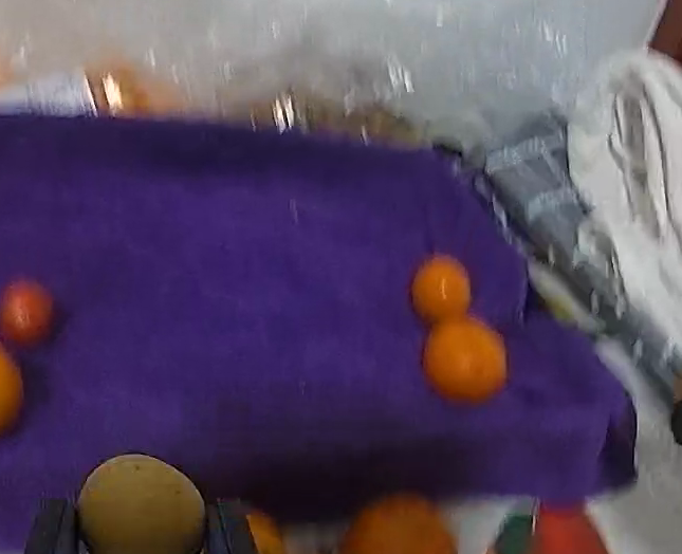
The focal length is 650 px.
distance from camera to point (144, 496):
4.2 inches
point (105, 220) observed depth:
11.7 inches
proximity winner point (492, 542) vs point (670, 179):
Point (492, 542)
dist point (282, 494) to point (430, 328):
5.8 inches
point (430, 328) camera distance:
13.0 inches
